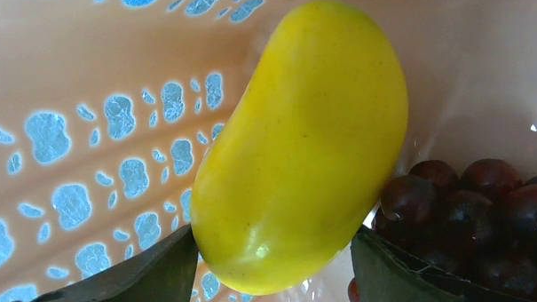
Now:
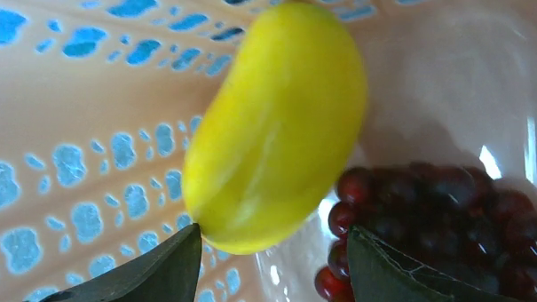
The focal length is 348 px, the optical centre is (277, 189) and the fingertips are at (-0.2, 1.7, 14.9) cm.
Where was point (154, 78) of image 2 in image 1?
[162, 25]
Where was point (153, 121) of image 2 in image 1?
[160, 79]
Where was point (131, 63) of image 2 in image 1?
[131, 4]
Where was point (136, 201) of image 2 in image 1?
[134, 177]
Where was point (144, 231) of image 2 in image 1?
[142, 212]
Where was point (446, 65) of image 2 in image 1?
out of view
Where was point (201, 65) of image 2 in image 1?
[225, 9]
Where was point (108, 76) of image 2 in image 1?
[99, 22]
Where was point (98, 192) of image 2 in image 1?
[87, 169]
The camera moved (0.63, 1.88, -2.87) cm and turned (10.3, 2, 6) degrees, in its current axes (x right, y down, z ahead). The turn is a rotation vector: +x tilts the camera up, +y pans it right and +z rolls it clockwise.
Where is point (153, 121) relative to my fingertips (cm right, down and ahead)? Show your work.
Match in image 1: (160, 79)
Lens distortion: small
Corrected for the turn = (160, 79) rotated by (-10.3, -2, -6) degrees = (143, 157)
Disparity in y = 157 − 121 = 36 px
Pixels from centre = 157 − 189 = -32 px
Depth = (focal length × move down − pixels from centre × move ahead) / disparity = (348 × 1.88 − (-32) × (-2.87)) / 36 = (654.24 − 91.84) / 36 = 562.4 / 36 = 15.6 cm
Right of the camera = (x − centre x) × depth / focal length = (153 − 277) × 15.6 / 348 = -5.6 cm
Down from the camera = (y − centre y) × depth / focal length = (121 − 189) × 15.6 / 348 = -3.0 cm
Offset = (right, down, depth) − fingertips = (-5.6, -3.0, 15.6) − (-0.2, 1.7, 14.9) = (-5.4, -4.7, 0.7) cm
Between the fingers? no
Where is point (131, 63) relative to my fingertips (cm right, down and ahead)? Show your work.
Match in image 1: (131, 4)
Lens distortion: small
Corrected for the turn = (131, 4) rotated by (-10.3, -2, -6) degrees = (113, 91)
Disparity in y = 91 − 63 = 28 px
Pixels from centre = 91 − 189 = -98 px
Depth = (focal length × move down − pixels from centre × move ahead) / disparity = (348 × 1.88 − (-98) × (-2.87)) / 28 = (654.24 − 281.26) / 28 = 372.98 / 28 = 13.3 cm
Right of the camera = (x − centre x) × depth / focal length = (131 − 277) × 13.3 / 348 = -5.6 cm
Down from the camera = (y − centre y) × depth / focal length = (63 − 189) × 13.3 / 348 = -4.8 cm
Offset = (right, down, depth) − fingertips = (-5.6, -4.8, 13.3) − (-0.2, 1.7, 14.9) = (-5.4, -6.5, -1.6) cm
Between the fingers? no
